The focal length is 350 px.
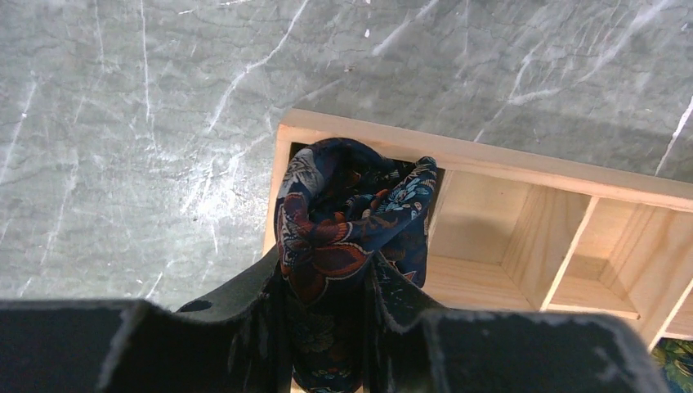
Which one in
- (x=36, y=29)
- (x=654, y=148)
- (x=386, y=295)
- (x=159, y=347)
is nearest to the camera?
(x=159, y=347)

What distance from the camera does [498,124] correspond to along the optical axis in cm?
20.8

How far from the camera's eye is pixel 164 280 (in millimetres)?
240

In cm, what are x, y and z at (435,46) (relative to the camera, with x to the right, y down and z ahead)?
(4.9, -8.3, 19.1)

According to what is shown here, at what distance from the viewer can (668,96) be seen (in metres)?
0.20

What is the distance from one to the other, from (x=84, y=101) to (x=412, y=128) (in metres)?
0.19

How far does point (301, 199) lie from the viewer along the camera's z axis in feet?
0.36

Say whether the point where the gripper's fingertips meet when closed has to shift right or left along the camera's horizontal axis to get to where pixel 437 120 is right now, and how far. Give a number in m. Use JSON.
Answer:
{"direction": "right", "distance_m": 0.060}

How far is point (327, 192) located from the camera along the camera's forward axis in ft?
0.39

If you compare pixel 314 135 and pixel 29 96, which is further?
pixel 29 96

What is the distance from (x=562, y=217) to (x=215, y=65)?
0.20 metres

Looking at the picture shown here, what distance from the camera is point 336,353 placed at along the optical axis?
0.358 ft

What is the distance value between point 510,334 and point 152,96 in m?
0.22

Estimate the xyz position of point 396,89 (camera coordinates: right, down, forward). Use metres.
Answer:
(0.029, -0.061, 0.199)

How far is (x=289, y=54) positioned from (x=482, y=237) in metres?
0.17

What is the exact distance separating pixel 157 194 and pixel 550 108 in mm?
242

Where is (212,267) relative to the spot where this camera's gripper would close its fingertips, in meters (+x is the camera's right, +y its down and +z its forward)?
(-0.084, 0.029, 0.088)

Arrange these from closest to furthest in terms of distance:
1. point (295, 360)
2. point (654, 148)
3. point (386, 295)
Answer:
point (386, 295) < point (295, 360) < point (654, 148)

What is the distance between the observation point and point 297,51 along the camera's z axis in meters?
0.19

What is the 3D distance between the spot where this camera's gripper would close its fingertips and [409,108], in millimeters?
98

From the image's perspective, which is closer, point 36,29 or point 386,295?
point 386,295

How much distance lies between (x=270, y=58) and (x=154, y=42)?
6.2 cm

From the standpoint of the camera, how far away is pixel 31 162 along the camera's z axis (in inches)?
8.14

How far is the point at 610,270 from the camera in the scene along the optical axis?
245 millimetres

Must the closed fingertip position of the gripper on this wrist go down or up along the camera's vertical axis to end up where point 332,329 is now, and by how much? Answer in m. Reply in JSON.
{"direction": "down", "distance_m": 0.022}

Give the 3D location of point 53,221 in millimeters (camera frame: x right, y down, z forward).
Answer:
(-185, 14, 221)

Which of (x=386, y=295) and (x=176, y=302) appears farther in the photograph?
(x=176, y=302)
